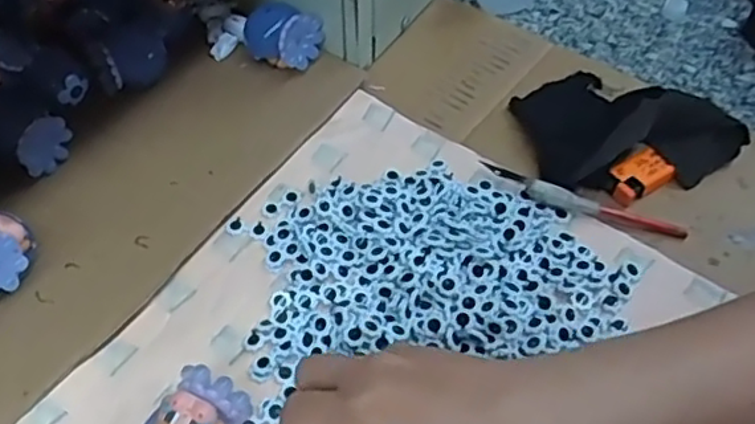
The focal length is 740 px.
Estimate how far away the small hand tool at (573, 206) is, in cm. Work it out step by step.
Edges: (488, 168), (687, 233)
Physical size parallel to the image plane ~ 12.5 cm
Size in the image = sqrt((687 - 488)**2 + (233 - 168)**2) = 209 px
Depth = focal length * physical size / size in the image = 740 * 12.5 / 209 = 44.3 cm
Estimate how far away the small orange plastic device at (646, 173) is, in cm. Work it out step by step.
Edges: (612, 199), (672, 164)
Physical size parallel to the image plane ~ 4.2 cm
Size in the image = sqrt((672 - 612)**2 + (199 - 164)**2) = 69 px
Depth = focal length * physical size / size in the image = 740 * 4.2 / 69 = 45.0 cm
